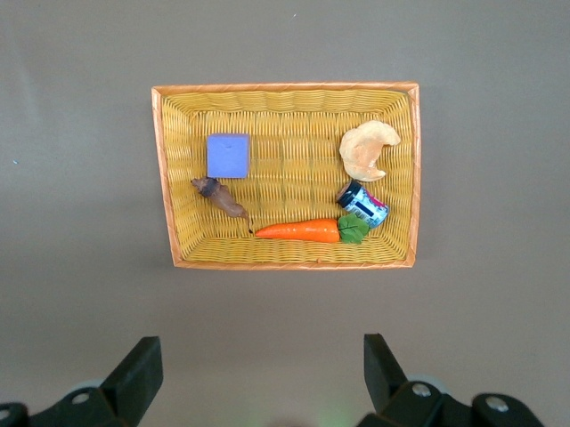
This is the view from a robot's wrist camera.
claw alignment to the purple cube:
Left by 7.4 cm, up by 11.7 cm.
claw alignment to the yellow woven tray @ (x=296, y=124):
Right by 2.9 cm, up by 16.0 cm.
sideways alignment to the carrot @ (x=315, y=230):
Right by 6.1 cm.
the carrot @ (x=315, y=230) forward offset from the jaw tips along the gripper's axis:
40.4 cm.
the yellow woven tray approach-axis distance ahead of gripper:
41.6 cm.
